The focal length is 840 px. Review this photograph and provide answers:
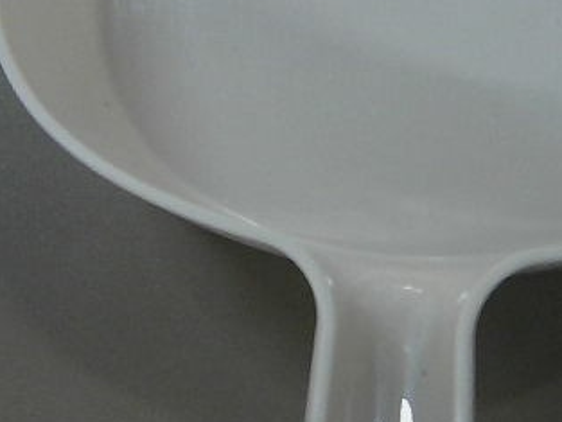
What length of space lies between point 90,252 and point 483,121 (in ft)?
0.388

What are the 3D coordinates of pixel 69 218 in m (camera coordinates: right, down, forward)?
(-0.061, 0.002, 0.245)

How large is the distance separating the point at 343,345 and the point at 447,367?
2.2 centimetres

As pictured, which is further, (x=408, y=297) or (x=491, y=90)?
(x=491, y=90)

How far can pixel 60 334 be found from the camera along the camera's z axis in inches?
9.32

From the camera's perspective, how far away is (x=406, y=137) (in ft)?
0.782

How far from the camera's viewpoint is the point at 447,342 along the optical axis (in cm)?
17.6

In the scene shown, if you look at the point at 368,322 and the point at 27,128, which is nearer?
the point at 368,322

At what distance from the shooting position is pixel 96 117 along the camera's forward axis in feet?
0.778

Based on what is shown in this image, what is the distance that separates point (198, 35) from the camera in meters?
0.255

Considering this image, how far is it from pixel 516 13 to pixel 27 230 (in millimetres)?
156

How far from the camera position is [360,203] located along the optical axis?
23.5 centimetres

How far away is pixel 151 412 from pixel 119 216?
5.6 centimetres

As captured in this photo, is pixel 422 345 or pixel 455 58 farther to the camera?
pixel 455 58

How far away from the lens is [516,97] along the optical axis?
0.237 m

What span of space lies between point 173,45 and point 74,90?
0.035 meters

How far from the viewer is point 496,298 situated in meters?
0.224

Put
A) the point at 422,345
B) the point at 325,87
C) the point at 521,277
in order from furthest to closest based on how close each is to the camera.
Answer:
the point at 325,87 → the point at 521,277 → the point at 422,345

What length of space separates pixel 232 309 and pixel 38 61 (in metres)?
0.085

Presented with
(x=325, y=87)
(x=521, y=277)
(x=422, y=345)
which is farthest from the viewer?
(x=325, y=87)

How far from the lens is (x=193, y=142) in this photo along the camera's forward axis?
0.805 ft

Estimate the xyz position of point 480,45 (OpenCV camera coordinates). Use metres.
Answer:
(0.059, -0.049, 0.243)

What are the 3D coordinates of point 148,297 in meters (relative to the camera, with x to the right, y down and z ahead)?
(-0.037, 0.024, 0.237)
